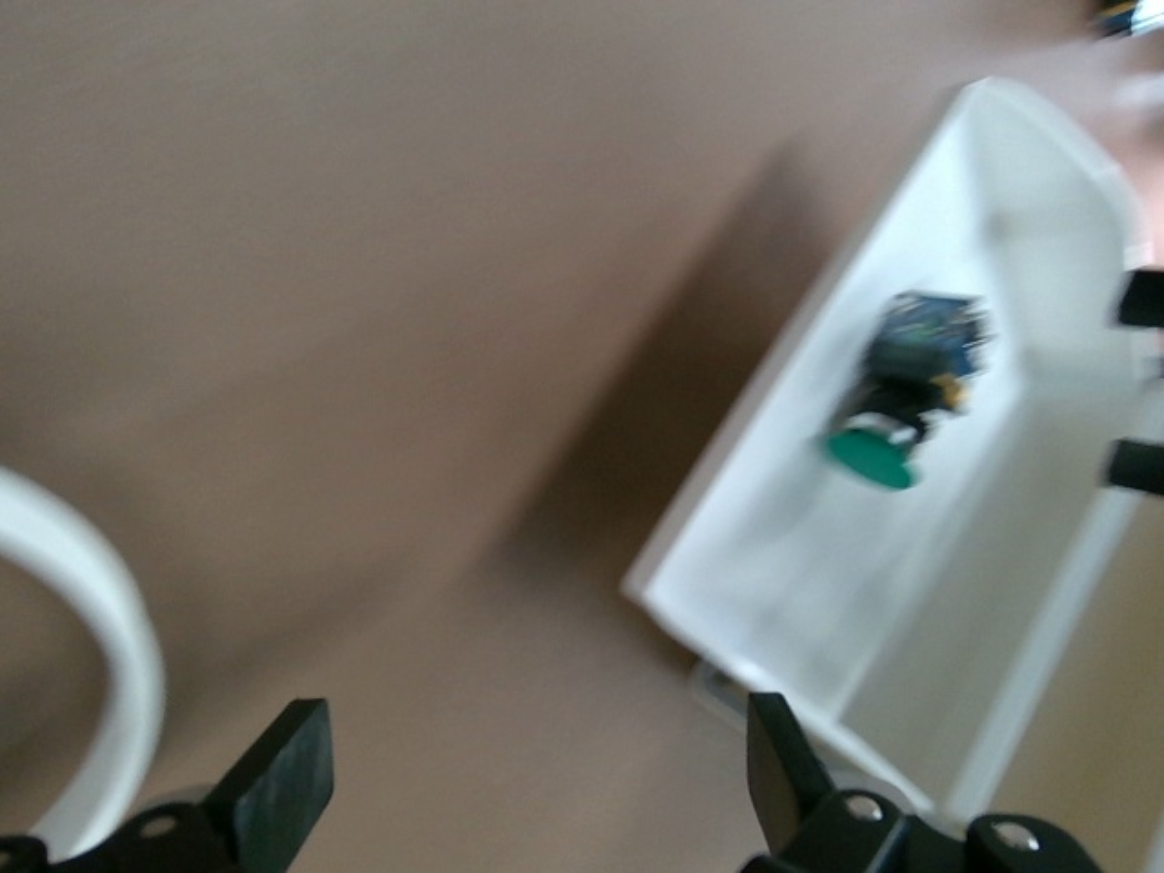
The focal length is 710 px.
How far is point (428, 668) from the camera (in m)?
0.29
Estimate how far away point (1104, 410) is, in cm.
37.7
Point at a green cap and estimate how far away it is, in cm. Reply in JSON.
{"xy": [866, 453], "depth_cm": 28.4}
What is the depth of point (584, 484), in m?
0.32
